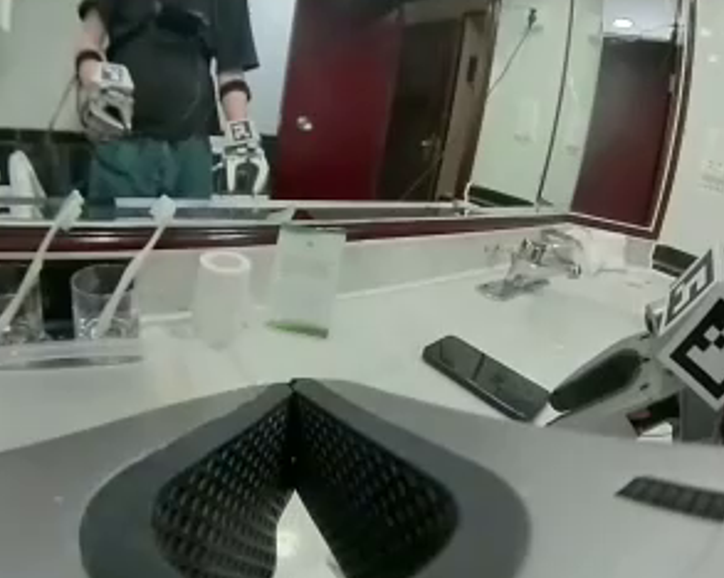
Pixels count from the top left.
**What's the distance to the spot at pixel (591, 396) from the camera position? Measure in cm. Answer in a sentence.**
The spot at pixel (591, 396) lies at roughly 34.3 centimetres from the camera.

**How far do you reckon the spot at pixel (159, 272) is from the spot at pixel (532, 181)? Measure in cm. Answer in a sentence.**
The straight-line distance between the spot at pixel (159, 272) and the spot at pixel (532, 181) is 152.2 centimetres.

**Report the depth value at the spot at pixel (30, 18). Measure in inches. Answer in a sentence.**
The camera sees the spot at pixel (30, 18) at a depth of 34.2 inches.

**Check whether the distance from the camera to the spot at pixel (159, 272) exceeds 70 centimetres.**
No.

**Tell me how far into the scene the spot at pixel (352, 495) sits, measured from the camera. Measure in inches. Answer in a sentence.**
Looking through the camera, the spot at pixel (352, 495) is about 3.5 inches away.

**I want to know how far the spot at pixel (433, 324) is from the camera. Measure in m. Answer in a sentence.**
From where the picture was taken, the spot at pixel (433, 324) is about 0.629 metres away.

